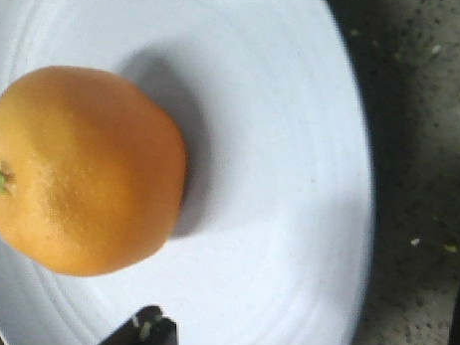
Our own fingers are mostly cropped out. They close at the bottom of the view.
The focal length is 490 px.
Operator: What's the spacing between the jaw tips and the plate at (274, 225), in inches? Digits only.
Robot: 2.8
